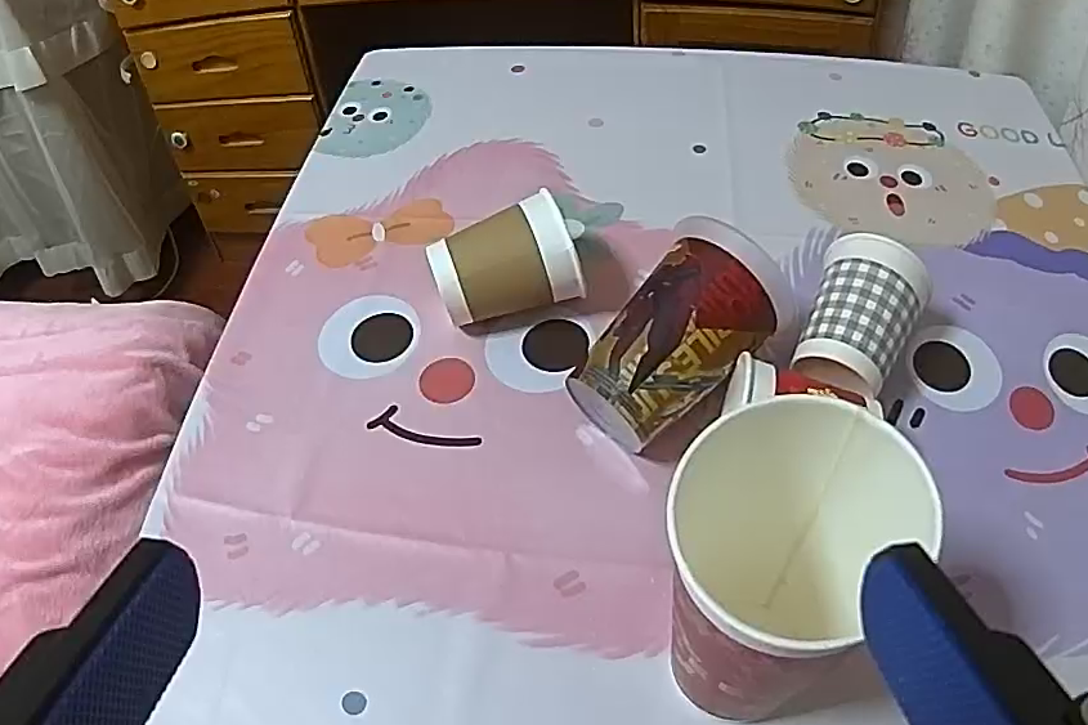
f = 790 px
the brown cup located at 506,264 width estimate: 9.6 cm.
comic-print cup (x, y): 677,335
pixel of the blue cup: Not visible.
grey checked cup pixel: 864,303
